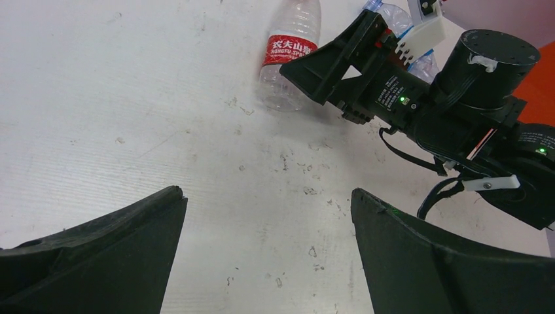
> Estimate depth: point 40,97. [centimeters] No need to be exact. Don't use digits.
Twenty-eight centimetres.
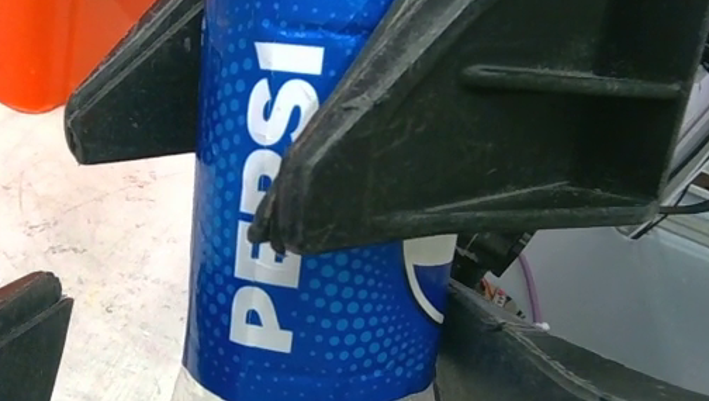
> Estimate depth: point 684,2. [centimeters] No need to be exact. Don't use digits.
Eleven centimetres.
